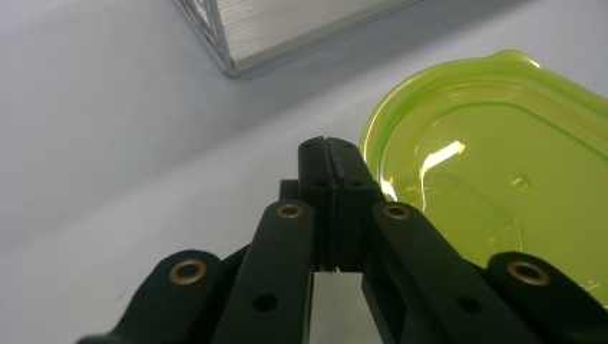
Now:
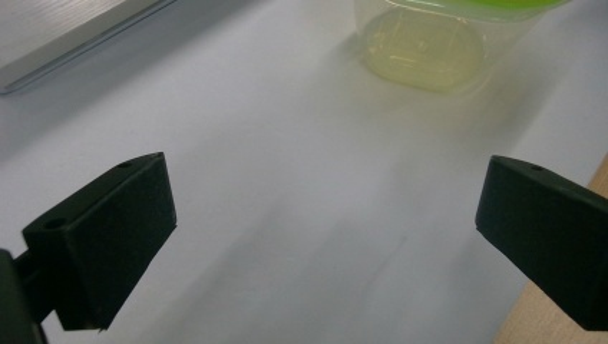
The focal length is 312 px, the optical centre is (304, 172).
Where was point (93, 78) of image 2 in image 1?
[308, 76]
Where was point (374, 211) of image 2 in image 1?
[572, 254]
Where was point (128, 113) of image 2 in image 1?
[341, 114]
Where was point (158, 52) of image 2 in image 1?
[363, 64]
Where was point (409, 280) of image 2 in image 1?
out of view
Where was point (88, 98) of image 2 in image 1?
[305, 93]
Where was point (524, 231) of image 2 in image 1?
on the gripper
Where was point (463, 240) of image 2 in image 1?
out of view
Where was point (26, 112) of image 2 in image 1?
[255, 95]
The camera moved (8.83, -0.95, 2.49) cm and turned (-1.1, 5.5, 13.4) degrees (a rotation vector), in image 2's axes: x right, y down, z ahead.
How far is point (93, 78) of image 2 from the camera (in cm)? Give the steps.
Match in image 1: (308, 76)
Lens distortion: small
With the camera's turn undone = (308, 76) rotated by (1.1, -5.5, -13.4) degrees = (255, 74)
Shift in x = 255 - 93 = 162 px
Pixels from centre = 255 - 304 = -49 px
Depth = (focal length × move right - pixels from centre × move ahead) / shift = (312 × 8.83 - (-49) × 2.49) / 162 = (2754.96 - (-122.01)) / 162 = 2876.97 / 162 = 17.8 cm
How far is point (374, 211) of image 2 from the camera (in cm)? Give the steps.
Match in image 1: (572, 254)
Lens distortion: small
With the camera's turn undone = (572, 254) rotated by (1.1, -5.5, -13.4) degrees = (533, 186)
Shift in x = 533 - 374 = 159 px
Pixels from centre = 533 - 304 = 229 px
Depth = (focal length × move right - pixels from centre × move ahead) / shift = (312 × 8.83 - 229 × 2.49) / 159 = (2754.96 - 570.21) / 159 = 2184.75 / 159 = 13.7 cm
